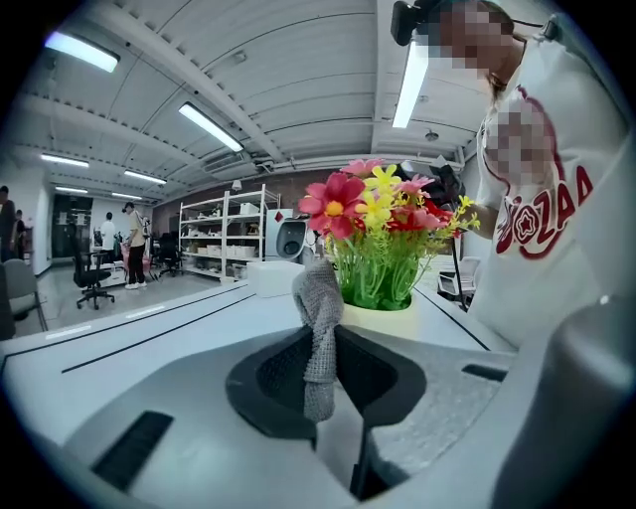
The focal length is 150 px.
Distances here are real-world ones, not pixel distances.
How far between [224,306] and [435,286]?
2.859 meters

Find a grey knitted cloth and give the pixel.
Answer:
(320, 299)

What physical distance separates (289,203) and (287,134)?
4.689 feet

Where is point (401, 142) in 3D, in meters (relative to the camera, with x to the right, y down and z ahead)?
(1.567, -2.098, 2.292)

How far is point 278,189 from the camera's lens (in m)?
3.324

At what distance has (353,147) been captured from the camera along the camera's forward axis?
8.916 feet

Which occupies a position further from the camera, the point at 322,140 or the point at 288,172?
the point at 288,172

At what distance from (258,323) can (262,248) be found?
286.1 cm

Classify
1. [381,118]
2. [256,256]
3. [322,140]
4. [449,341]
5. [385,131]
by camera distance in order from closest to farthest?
[449,341] < [381,118] < [385,131] < [322,140] < [256,256]

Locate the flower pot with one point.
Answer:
[378,317]

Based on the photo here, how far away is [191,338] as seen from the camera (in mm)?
150

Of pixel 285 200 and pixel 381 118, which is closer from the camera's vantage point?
pixel 381 118

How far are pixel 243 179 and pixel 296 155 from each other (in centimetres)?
156.1

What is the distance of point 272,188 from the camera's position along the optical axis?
335.9cm

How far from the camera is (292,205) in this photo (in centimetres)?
325.7

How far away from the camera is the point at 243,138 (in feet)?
7.699

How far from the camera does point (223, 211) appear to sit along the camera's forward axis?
316.8 cm

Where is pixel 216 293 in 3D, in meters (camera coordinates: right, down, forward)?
(-0.266, 0.107, 0.332)

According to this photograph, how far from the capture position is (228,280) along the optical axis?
2.709 metres
